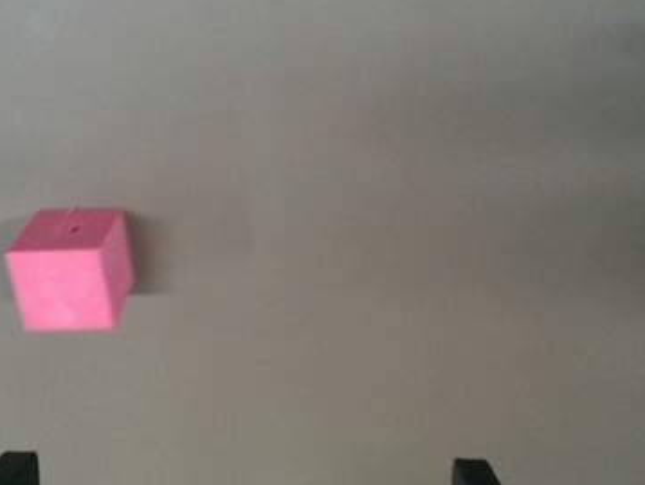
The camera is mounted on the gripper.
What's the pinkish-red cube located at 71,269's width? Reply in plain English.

83 millimeters wide.

